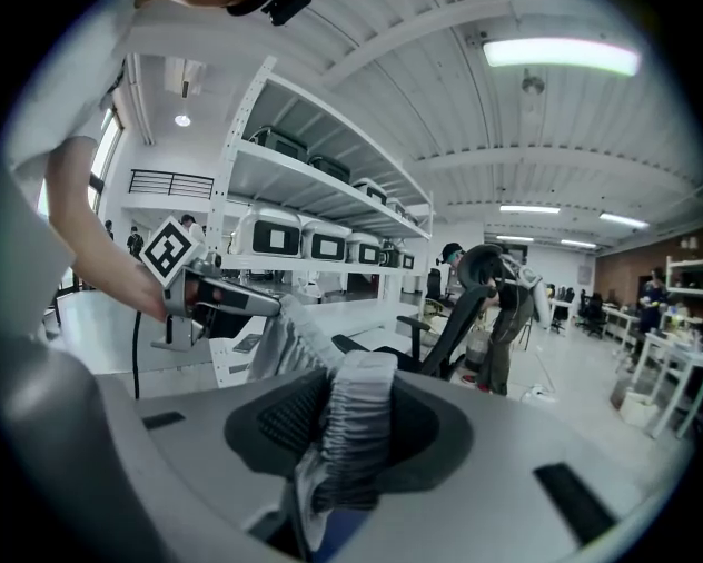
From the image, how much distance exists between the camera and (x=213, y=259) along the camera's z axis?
0.205 meters

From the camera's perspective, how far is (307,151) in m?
0.733

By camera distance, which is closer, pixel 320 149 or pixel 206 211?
pixel 320 149

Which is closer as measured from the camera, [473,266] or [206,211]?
[473,266]

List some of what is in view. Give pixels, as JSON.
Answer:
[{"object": "thick ribbed hem", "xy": [352, 442]}, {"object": "blue chair", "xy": [339, 536]}]

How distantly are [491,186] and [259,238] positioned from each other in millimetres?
4026

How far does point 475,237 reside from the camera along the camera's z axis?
14.071 ft

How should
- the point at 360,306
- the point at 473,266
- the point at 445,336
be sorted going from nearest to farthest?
the point at 445,336, the point at 473,266, the point at 360,306

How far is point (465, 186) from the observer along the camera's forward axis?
280.7 cm

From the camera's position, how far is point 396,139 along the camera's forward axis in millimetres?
1975

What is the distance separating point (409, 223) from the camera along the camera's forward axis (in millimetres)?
1403

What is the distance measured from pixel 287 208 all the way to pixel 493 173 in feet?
10.990

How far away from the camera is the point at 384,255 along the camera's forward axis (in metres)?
1.431

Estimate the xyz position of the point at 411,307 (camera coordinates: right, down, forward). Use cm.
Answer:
(70.4, 31.0, 190.8)

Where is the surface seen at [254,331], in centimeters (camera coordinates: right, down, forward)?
(-48.5, 24.7, 75.0)

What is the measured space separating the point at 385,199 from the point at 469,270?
1010 mm

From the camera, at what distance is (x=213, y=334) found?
0.198 m

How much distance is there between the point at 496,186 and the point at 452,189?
942mm
